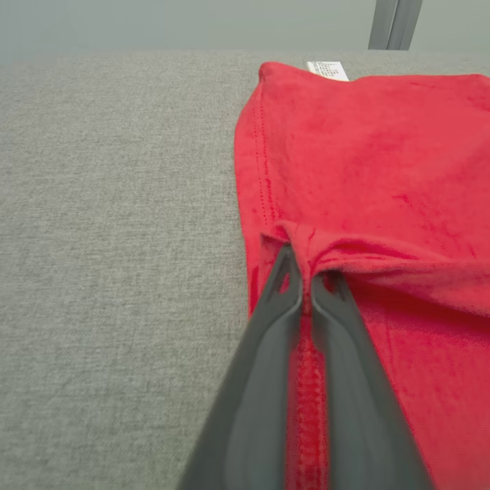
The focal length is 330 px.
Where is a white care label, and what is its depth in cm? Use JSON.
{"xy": [327, 69], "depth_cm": 23.8}
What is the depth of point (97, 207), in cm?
15.6
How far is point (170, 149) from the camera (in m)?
0.183
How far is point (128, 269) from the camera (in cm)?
13.6
